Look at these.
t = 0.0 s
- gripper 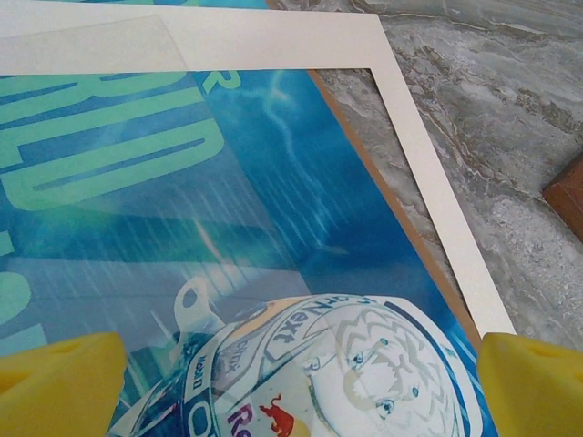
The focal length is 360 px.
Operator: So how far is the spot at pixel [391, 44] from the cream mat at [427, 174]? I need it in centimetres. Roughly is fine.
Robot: approx. 11 cm
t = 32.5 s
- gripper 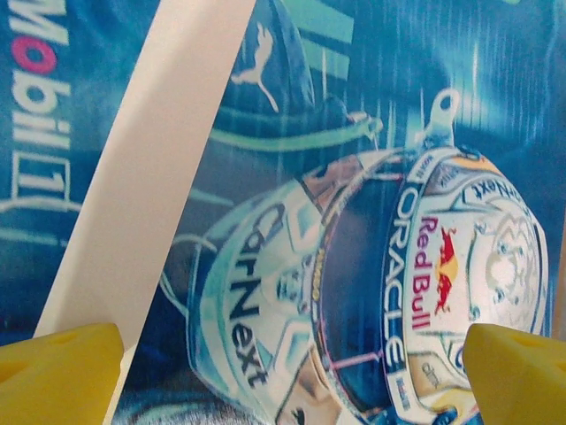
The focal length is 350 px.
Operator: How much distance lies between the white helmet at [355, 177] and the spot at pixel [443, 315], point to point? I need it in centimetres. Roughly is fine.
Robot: approx. 8 cm
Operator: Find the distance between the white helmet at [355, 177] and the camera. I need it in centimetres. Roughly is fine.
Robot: approx. 14 cm
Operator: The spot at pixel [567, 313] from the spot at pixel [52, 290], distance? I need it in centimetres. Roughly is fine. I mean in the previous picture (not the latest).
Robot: approx. 29 cm
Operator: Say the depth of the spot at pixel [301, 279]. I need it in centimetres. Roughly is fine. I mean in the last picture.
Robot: approx. 13 cm
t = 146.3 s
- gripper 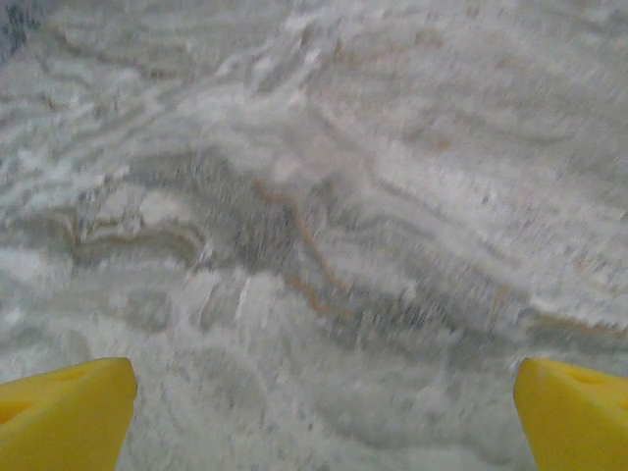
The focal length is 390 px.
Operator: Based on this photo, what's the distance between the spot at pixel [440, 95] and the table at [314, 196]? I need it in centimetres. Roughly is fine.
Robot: approx. 8 cm
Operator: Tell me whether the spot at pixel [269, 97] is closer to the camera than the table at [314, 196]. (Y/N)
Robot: N
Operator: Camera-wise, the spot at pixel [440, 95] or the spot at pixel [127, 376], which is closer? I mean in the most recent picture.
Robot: the spot at pixel [127, 376]
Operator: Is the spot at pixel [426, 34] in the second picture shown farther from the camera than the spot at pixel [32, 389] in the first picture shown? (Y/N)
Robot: Y
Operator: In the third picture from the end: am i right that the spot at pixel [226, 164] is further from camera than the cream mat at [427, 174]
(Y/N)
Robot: N
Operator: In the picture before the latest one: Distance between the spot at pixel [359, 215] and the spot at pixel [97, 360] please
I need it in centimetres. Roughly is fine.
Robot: approx. 10 cm
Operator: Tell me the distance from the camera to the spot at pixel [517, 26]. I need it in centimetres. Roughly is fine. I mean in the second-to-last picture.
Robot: approx. 18 cm
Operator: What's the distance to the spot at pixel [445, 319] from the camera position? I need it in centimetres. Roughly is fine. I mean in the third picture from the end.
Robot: approx. 20 cm
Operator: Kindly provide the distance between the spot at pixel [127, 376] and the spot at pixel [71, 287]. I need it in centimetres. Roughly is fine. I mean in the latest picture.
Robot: approx. 7 cm
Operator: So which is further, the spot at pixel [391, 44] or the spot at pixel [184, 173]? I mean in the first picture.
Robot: the spot at pixel [391, 44]
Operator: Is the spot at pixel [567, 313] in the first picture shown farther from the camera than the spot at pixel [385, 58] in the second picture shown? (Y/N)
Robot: Y
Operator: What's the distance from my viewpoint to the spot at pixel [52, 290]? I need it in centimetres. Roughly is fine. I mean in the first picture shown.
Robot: approx. 15 cm
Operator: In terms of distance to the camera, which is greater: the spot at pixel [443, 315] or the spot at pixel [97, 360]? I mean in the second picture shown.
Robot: the spot at pixel [443, 315]
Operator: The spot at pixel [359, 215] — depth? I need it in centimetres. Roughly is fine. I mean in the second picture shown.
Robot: approx. 14 cm
